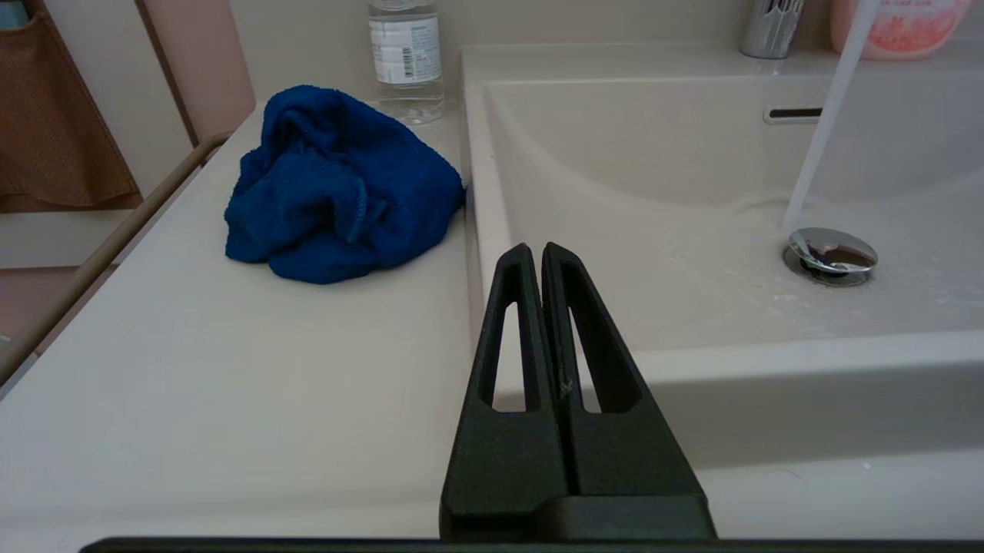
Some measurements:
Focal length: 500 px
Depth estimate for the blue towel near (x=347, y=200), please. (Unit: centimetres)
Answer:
Approx. 25.9 cm.
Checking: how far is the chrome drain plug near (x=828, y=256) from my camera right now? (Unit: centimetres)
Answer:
Approx. 42.2 cm.
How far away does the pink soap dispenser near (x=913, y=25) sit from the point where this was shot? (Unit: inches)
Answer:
Approx. 18.4 in.
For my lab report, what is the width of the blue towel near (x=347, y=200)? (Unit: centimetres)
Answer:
Approx. 13.9 cm.
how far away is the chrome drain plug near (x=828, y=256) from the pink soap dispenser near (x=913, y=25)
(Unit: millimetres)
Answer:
Approx. 252 mm.
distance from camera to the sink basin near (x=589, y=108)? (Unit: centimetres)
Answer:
Approx. 45.1 cm.
